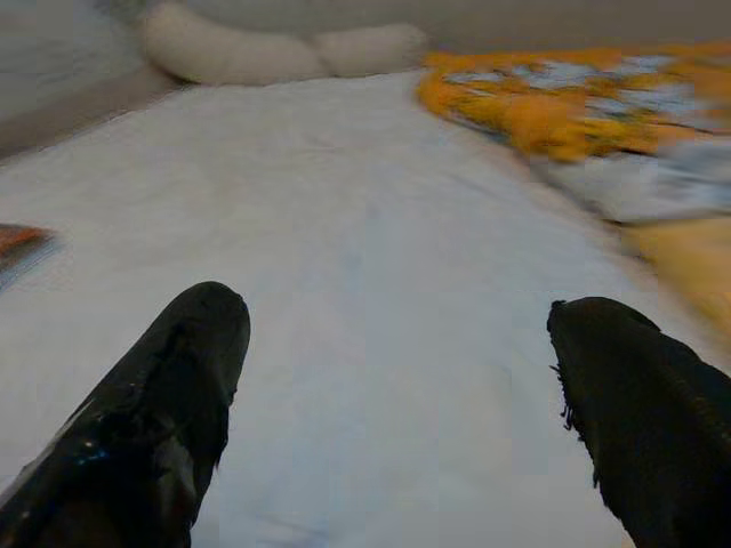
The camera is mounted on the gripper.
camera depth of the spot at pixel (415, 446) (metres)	0.29
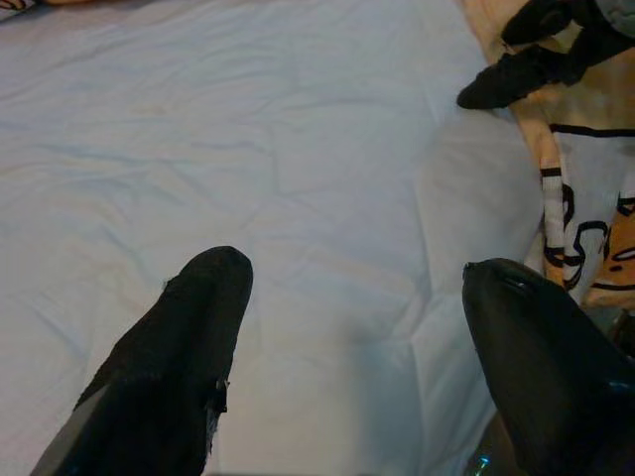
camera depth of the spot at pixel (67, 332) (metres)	0.27
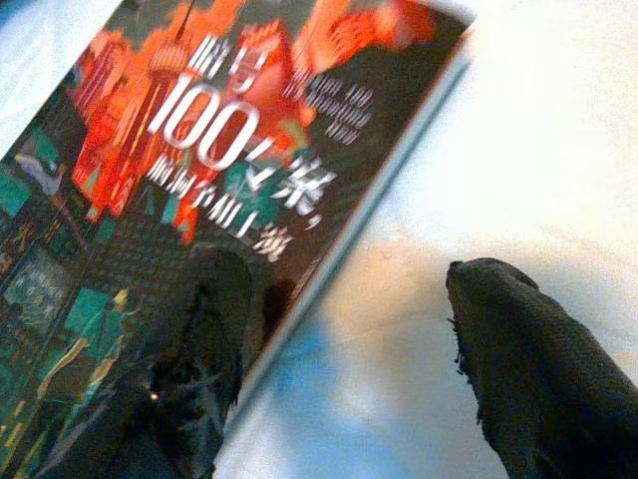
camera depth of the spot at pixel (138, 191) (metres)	0.15
